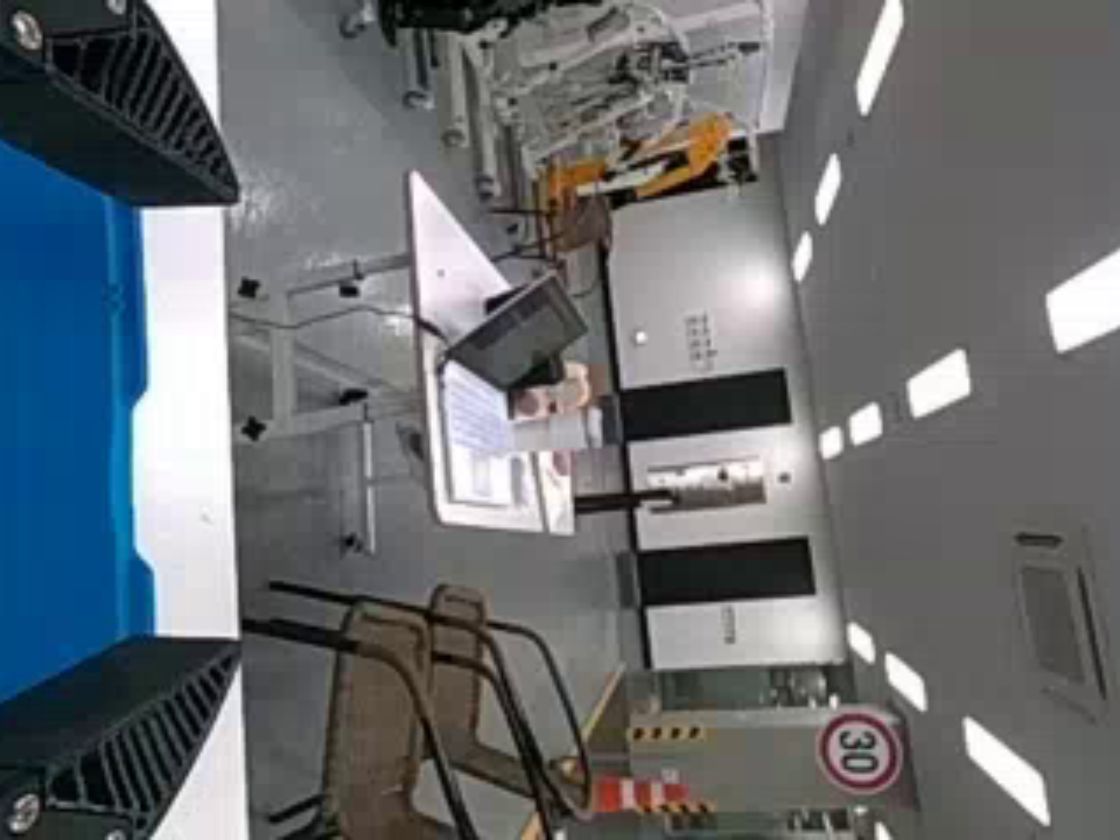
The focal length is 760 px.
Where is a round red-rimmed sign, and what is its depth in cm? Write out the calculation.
Location: (859, 750)
Opposite edges: (820, 752), (901, 752)
Apparent size = 901 − 820 = 81 px
True size ≈ 44.6 cm
Distance from the camera = focal length × true size ÷ apparent size = 760 × 44.6 ÷ 81 = 418.5 cm
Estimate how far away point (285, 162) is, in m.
2.366
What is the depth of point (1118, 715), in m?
3.299
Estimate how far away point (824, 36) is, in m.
6.569
